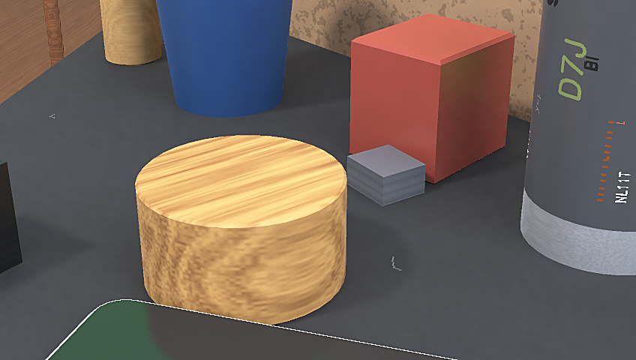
Find the distance between the block at 385,175 and the camera.
A. 506 mm B. 326 mm
=> B
Find the distance between the point at 152,151 and the camera.
A. 371 mm B. 241 mm C. 571 mm D. 157 mm
=> A
Find the distance between the point at 402,235 and the camera.
A. 189 mm B. 310 mm
=> B
Find the distance between the cylinder at 244,227 and the camera.
A. 165 mm B. 248 mm C. 374 mm D. 563 mm
=> B
Find the distance between the point at 232,154 and the camera.
A. 288 mm B. 186 mm
=> A
